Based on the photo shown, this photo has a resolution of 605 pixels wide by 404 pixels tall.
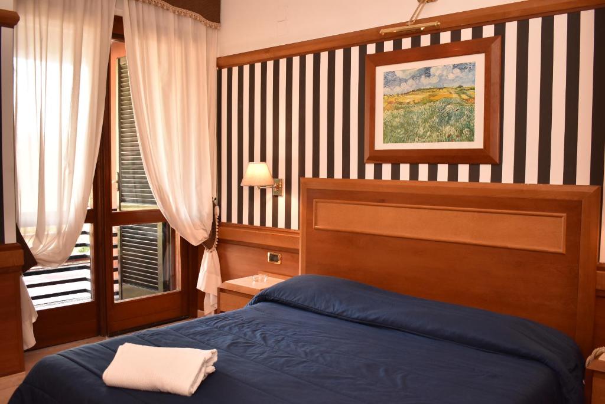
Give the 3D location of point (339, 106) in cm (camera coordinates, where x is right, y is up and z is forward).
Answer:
(25, 65, 357)

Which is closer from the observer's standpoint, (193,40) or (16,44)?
(16,44)

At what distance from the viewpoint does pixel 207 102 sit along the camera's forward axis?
4320 mm

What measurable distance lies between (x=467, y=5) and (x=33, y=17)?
2656mm

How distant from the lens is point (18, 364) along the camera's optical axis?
10.3 feet

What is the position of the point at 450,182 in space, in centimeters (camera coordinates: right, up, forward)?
(86, 11, 304)

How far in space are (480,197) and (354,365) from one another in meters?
1.27

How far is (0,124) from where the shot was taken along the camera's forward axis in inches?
121

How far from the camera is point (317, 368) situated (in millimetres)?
2156

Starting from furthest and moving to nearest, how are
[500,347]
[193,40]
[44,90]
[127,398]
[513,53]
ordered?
[193,40] → [44,90] → [513,53] → [500,347] → [127,398]

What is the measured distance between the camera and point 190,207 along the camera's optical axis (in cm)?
423

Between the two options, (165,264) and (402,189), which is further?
(165,264)

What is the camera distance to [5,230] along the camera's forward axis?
3.11 metres

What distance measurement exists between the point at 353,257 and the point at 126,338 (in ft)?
5.04

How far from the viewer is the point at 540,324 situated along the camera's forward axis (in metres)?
2.63

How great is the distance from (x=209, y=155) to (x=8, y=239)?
65.7 inches

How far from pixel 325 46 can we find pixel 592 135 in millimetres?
1789

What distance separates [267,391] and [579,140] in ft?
6.42

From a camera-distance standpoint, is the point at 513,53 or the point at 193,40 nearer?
the point at 513,53

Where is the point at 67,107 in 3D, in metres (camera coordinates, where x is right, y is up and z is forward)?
(-1.57, 0.64, 3.51)

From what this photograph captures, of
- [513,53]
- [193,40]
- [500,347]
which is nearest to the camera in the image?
[500,347]

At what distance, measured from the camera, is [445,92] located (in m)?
3.04

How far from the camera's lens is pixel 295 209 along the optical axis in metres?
3.85
